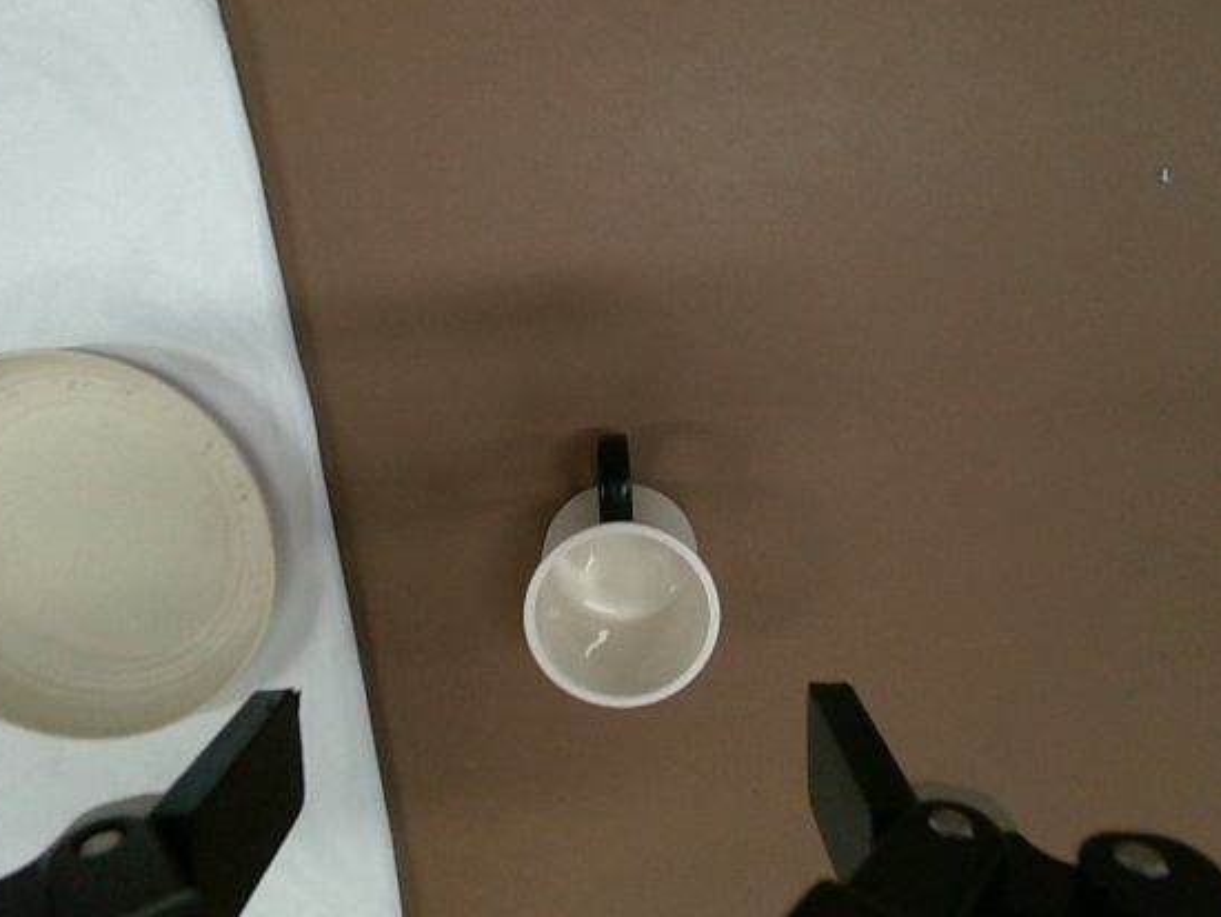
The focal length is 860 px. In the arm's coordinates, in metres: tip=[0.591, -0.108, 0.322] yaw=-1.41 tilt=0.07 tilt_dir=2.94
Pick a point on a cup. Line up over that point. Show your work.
Cup: pixel (622, 600)
Spot straight below the gripper: (599, 392)
Error right in the image ≈ 0.011 m
Error up in the image ≈ -0.123 m
Image right, in the arm's axes = (cos(yaw), sin(yaw)) = (cos(-1.41), sin(-1.41)) = (0.160, -0.987)
Image up, in the arm's axes = (-sin(yaw), cos(yaw)) = (0.987, 0.160)
Move = error right × image right + error up × image up = 0.011 × (0.160, -0.987) + (-0.123) × (0.987, 0.160) = (-0.120, -0.031) m
New position = tip + move = (0.591, -0.108) + (-0.120, -0.031) = (0.471, -0.139) m
Length of the move = √((-0.120)² + (-0.031)²) = 0.124 m
Lined up already (within 0.02 m)? 0.124 ≥ 0.02, so no
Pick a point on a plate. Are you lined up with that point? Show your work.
Plate: pixel (85, 549)
Spot straight below the gripper: (599, 392)
Error right in the image ≈ -0.295 m
Error up in the image ≈ -0.085 m
Image right, in the arm's axes = (cos(yaw), sin(yaw)) = (cos(-1.41), sin(-1.41)) = (0.160, -0.987)
Image up, in the arm's axes = (-sin(yaw), cos(yaw)) = (0.987, 0.160)
Move = error right × image right + error up × image up = -0.295 × (0.160, -0.987) + (-0.085) × (0.987, 0.160) = (-0.131, 0.278) m
New position = tip + move = (0.591, -0.108) + (-0.131, 0.278) = (0.460, 0.170) m
Length of the move = √((-0.131)² + 0.278²) = 0.307 m
Lined up (within 0.02 m)? 0.307 ≥ 0.02, so no
